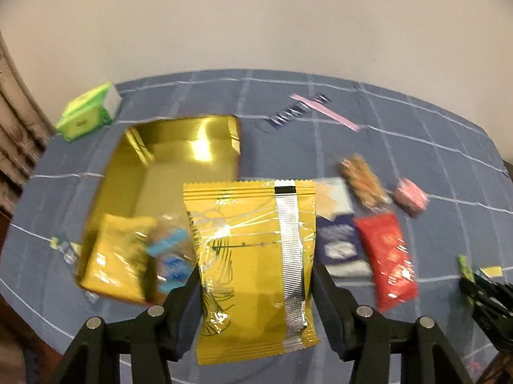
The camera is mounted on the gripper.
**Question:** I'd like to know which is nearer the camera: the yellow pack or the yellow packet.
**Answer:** yellow packet

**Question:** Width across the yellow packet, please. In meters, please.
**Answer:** 0.053

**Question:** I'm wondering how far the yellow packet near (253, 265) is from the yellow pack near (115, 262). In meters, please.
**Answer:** 0.164

